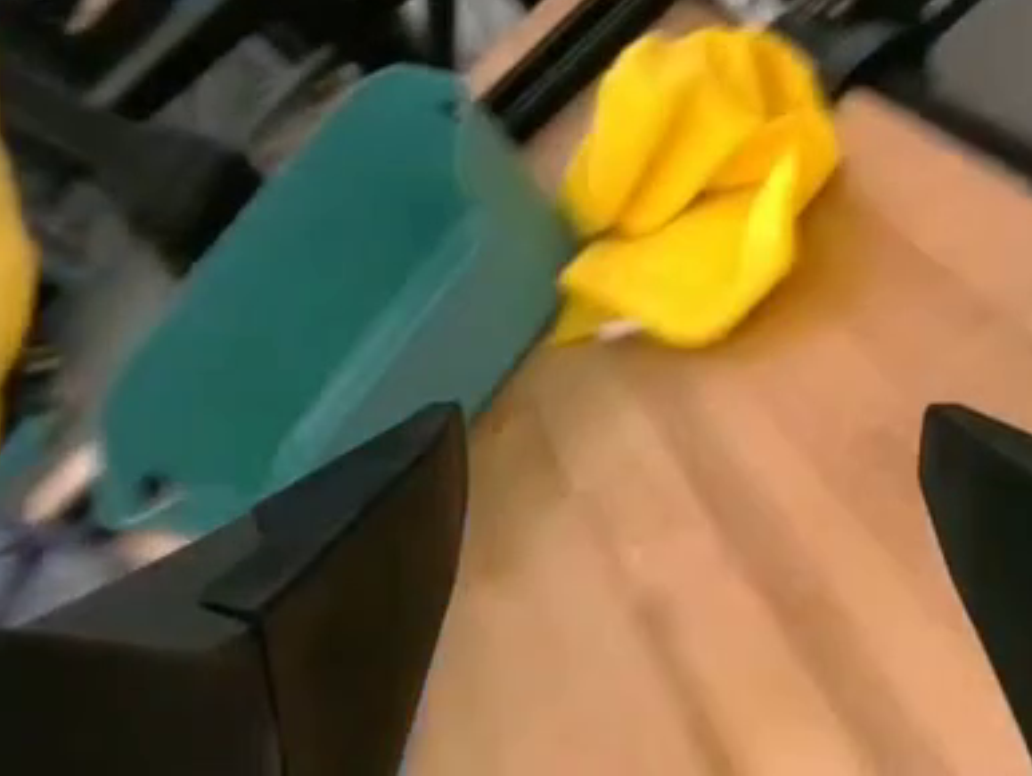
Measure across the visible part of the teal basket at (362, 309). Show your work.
Physical span ≈ 24.7 cm
Opposite edges: (170, 529), (506, 145)
Span in pixels = √((506 − 170)² + (529 − 145)²) = 510 px
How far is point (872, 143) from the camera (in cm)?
42.9
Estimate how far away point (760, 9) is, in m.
0.549
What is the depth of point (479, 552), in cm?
43.5
